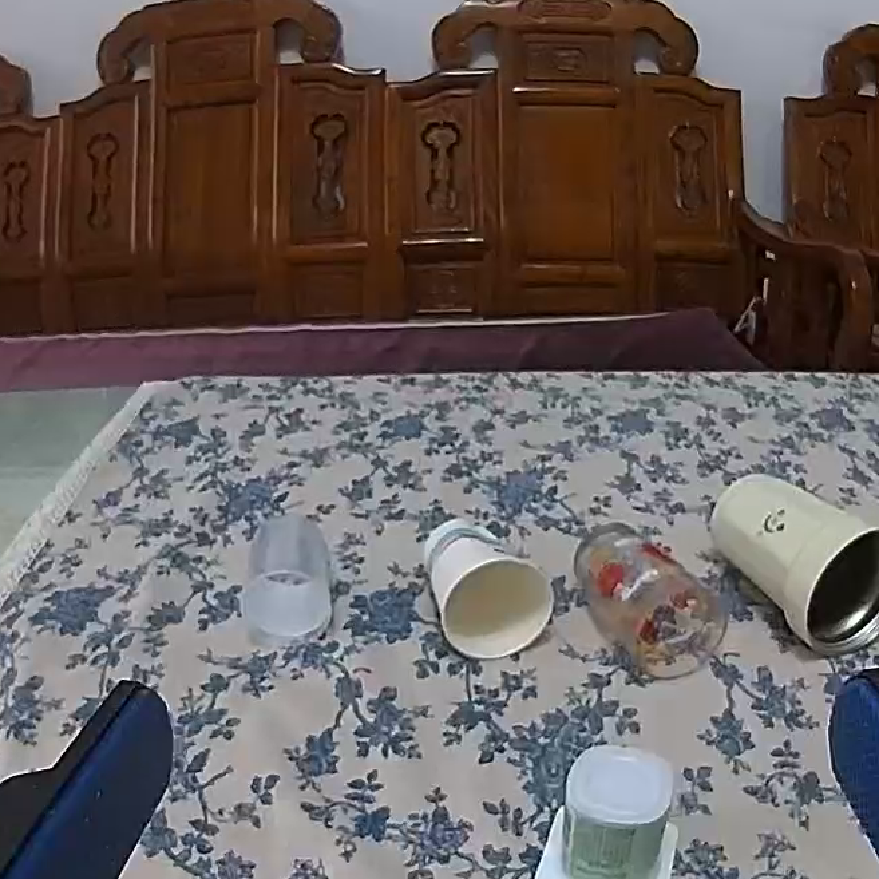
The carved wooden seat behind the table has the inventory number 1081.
Q1. Find the depth of the white paper cup near column 489, row 588.
A1. Estimated at 50.0 cm.

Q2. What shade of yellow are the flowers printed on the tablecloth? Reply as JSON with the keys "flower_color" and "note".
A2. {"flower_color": "blue", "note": "The flowers on the tablecloth are blue, not yellow."}

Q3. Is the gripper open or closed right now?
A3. Wide open

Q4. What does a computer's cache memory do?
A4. It keeps frequently used data close to the processor so it can be reached faster.

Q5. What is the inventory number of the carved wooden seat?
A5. The carved wooden seat's inventory number is 1081.

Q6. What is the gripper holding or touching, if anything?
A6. The gripper isn't holding or touching anything.

Q7. Let's figure out how wide the white paper cup near column 489, row 588 is.
A7. Around 7.0 cm across.

